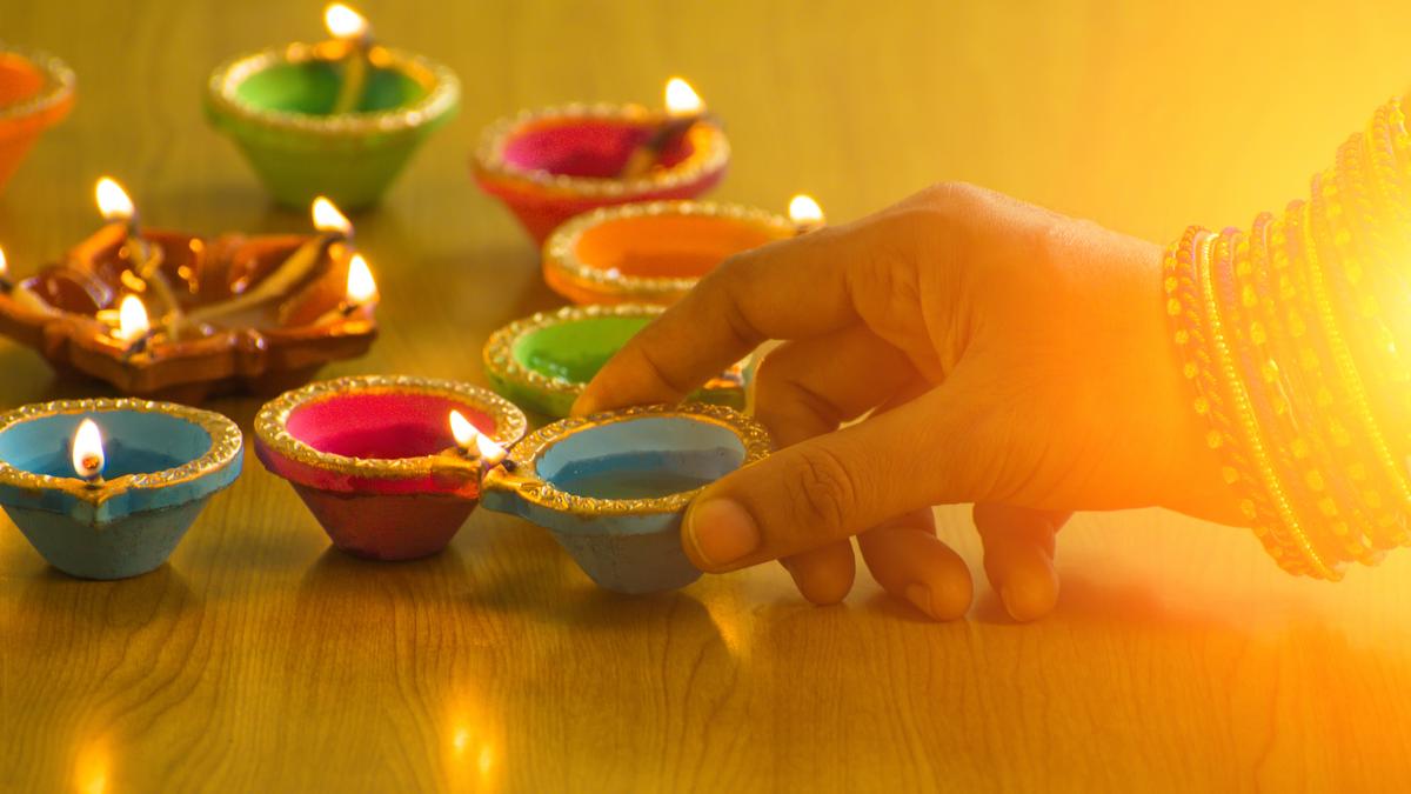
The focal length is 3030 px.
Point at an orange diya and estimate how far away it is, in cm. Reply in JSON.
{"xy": [659, 246], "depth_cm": 91.4}
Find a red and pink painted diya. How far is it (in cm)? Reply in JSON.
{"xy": [382, 458], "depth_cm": 75.5}
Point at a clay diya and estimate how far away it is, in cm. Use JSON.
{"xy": [626, 486], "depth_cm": 72.5}
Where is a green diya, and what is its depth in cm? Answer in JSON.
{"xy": [580, 355], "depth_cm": 83.2}
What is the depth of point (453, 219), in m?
0.98
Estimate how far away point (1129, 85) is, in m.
1.10
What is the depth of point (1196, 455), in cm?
68.6
